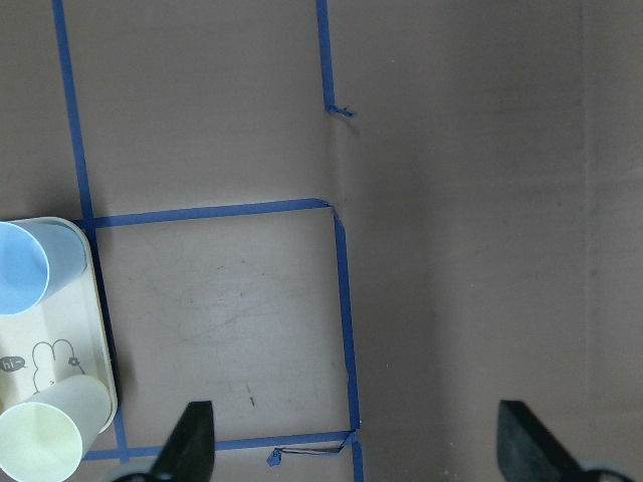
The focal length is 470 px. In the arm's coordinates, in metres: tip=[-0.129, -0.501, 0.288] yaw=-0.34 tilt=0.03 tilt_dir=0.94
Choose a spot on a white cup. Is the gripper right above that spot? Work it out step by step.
White cup: at (49, 437)
Where the gripper would land: (336, 277)
Error right in the picture ≈ -0.279 m
Error up in the picture ≈ -0.146 m
Picture right, in the arm's axes = (cos(yaw), sin(yaw)) = (cos(-0.34), sin(-0.34)) = (0.943, -0.333)
Picture up, in the arm's axes = (-sin(yaw), cos(yaw)) = (0.333, 0.943)
Move = error right × picture right + error up × picture up = -0.279 × (0.943, -0.333) + (-0.146) × (0.333, 0.943) = (-0.312, -0.045) m
New position = tip + move = (-0.129, -0.501) + (-0.312, -0.045) = (-0.441, -0.546) m
Distance to move = √((-0.312)² + (-0.045)²) = 0.315 m
Lined up (within 0.02 m)? 0.315 ≥ 0.02, so no
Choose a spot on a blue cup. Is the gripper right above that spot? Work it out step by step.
Blue cup: at (20, 276)
Where the gripper would land: (336, 277)
Error right in the picture ≈ -0.291 m
Error up in the picture ≈ 0.012 m
Picture right, in the arm's axes = (cos(yaw), sin(yaw)) = (cos(-0.34), sin(-0.34)) = (0.943, -0.333)
Picture up, in the arm's axes = (-sin(yaw), cos(yaw)) = (0.333, 0.943)
Move = error right × picture right + error up × picture up = -0.291 × (0.943, -0.333) + 0.012 × (0.333, 0.943) = (-0.270, 0.108) m
New position = tip + move = (-0.129, -0.501) + (-0.270, 0.108) = (-0.399, -0.393) m
Distance to move = √((-0.270)² + 0.108²) = 0.291 m
Lined up (within 0.02 m)? 0.291 ≥ 0.02, so no
